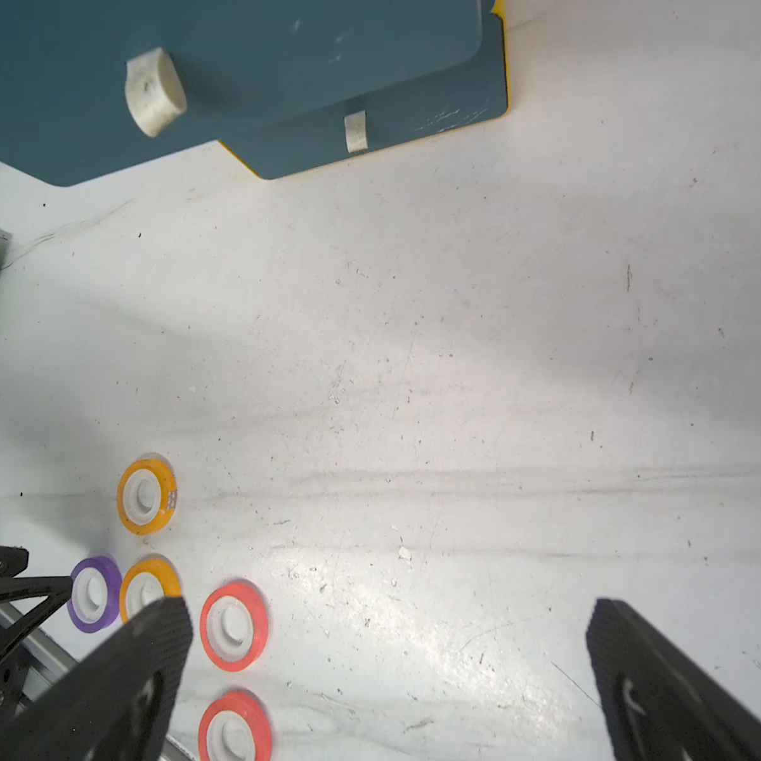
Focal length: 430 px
Guess how far the purple roll located at (94, 604) is from the lens. No need to be exact.
about 345 mm
Is the red tape roll located at (237, 701) located on the left relative to the gripper in this image? (yes/no)
yes
What's the fingertip-to-target distance if the target is the orange-yellow tape roll located at (148, 482)? No need to be exact.
about 313 mm
Relative to the TCP, is the purple roll located at (94, 604) off to the right? (yes/no)
no
Determine, in the wrist camera frame, whether the TCP must shift up or down to point straight at the red tape roll located at (237, 701).
down
How much further along its pointing direction must the tool tip go to reach the level of the red tape roll located at (237, 701)? No need to be exact.
about 105 mm
